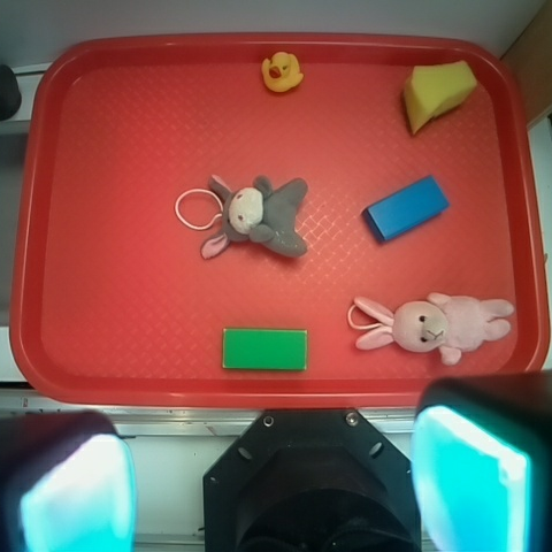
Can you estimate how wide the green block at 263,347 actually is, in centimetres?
I'd put it at 3.0 cm.

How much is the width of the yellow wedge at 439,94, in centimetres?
4.3 cm

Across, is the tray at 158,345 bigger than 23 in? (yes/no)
no

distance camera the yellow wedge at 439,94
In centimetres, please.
Maybe 29.1 cm.

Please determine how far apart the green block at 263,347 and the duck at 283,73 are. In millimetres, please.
I get 221 mm.

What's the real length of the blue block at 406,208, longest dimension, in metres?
Best guess, 0.064 m.

